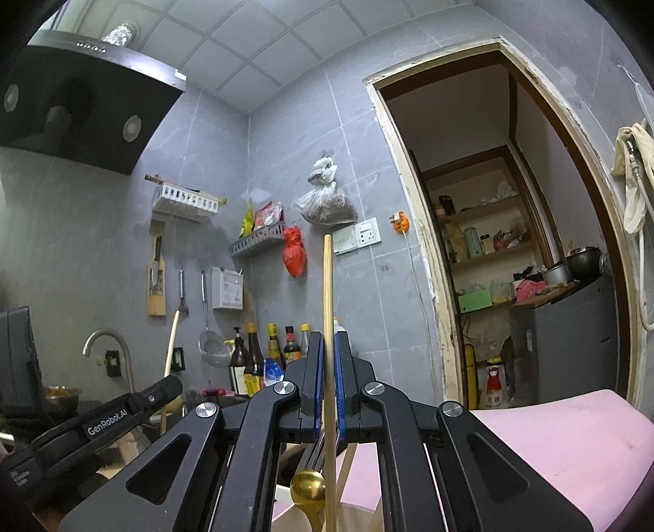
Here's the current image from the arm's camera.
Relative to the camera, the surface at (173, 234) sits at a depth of 82.6 centimeters.
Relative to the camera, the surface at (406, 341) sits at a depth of 71.0 centimeters.
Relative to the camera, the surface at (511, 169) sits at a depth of 147.4 centimeters.
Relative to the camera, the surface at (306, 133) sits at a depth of 103.6 centimeters.
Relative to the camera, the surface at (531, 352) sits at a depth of 77.8 centimeters.
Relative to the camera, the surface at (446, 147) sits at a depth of 174.2 centimeters.
